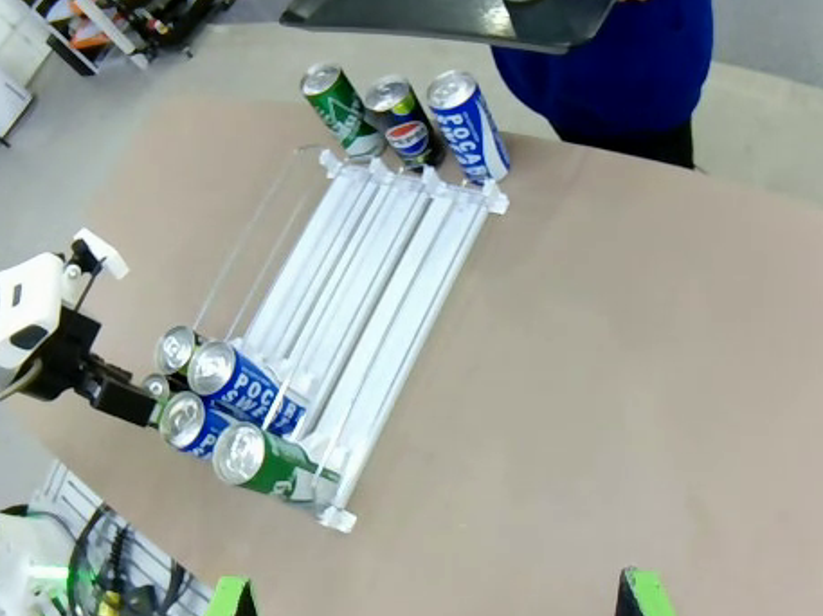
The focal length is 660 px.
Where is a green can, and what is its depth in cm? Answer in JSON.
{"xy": [254, 460], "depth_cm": 50.3}
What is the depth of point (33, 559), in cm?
81.5
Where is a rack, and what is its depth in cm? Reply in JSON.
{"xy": [337, 312], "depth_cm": 69.4}
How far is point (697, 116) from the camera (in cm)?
169.8
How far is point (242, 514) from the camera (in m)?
0.66
